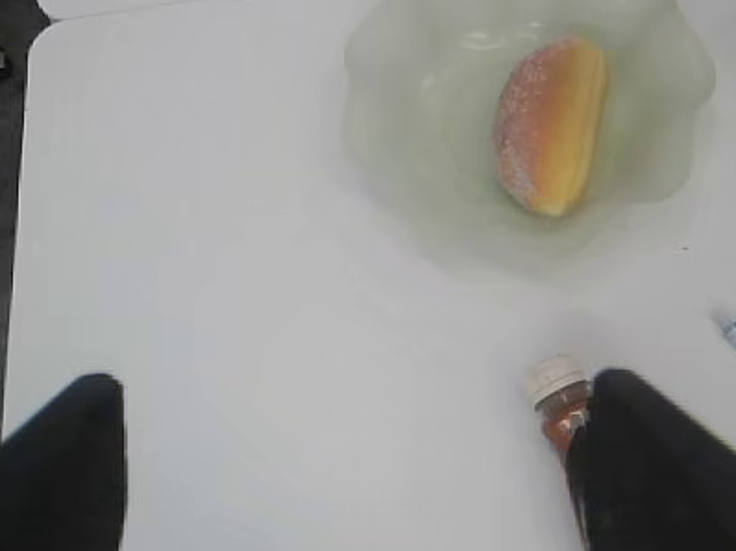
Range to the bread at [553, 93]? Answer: 53.2cm.
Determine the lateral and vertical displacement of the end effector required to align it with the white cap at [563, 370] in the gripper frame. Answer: Right: 11.7cm, then down: 19.1cm.
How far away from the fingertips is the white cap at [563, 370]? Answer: 39.5cm.
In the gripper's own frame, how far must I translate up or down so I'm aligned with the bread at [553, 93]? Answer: Down: 6.1cm.
